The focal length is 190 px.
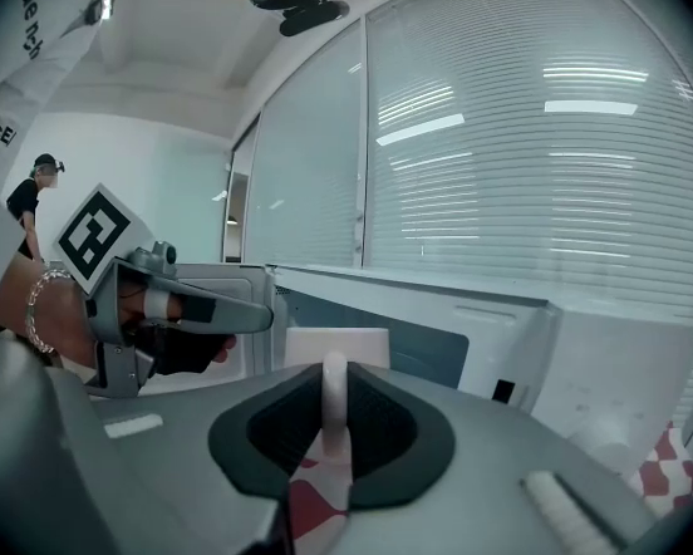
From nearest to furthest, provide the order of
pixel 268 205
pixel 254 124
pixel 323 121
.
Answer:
1. pixel 323 121
2. pixel 268 205
3. pixel 254 124

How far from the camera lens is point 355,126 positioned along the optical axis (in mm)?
622

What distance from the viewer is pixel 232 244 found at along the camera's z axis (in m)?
2.098

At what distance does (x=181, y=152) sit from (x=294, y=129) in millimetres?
1958

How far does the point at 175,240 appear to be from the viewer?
67.36 inches

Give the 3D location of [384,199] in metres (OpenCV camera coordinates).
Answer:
(0.124, -0.251, 0.574)

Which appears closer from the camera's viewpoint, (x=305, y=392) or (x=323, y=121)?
(x=305, y=392)

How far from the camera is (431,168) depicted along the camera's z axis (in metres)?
0.474

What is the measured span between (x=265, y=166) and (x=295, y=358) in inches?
56.79

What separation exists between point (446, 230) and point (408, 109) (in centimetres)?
44.5

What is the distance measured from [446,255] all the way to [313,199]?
600mm

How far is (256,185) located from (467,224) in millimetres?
1385

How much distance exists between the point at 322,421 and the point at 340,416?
0.013m

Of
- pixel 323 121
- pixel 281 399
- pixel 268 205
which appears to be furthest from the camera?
pixel 268 205

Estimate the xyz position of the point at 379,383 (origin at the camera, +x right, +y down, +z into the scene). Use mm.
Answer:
(15, 48, 79)

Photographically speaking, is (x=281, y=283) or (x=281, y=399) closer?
(x=281, y=399)

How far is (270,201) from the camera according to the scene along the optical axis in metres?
1.071

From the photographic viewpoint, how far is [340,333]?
0.386 ft

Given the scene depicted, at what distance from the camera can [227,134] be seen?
1955mm

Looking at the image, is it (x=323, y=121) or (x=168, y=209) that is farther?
(x=168, y=209)

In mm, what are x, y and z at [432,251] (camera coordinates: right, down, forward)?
(234, -69, 487)

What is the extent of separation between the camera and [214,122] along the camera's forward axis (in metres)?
1.781

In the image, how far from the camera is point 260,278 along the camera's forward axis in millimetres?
287
